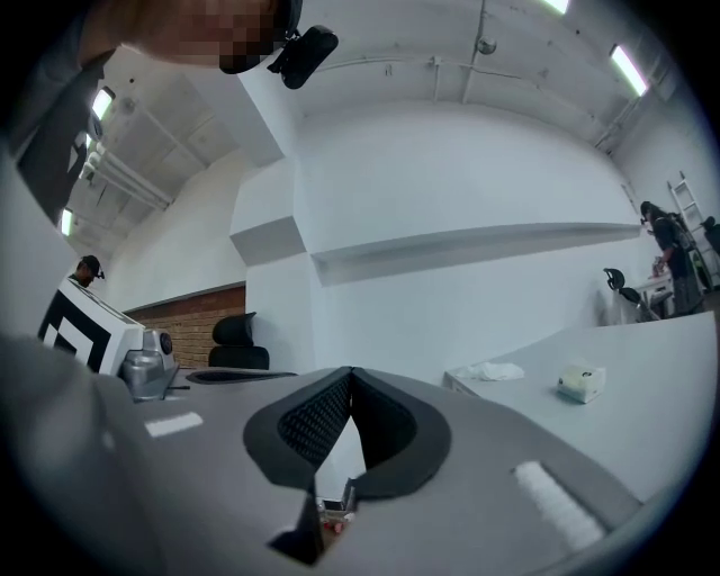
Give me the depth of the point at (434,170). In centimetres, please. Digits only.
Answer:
93.3
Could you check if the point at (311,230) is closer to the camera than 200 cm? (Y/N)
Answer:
Y
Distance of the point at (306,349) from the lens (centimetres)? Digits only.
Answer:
75.3
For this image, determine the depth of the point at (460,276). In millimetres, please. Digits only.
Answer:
921
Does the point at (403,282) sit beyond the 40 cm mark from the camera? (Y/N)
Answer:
Y
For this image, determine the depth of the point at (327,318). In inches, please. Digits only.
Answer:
38.1
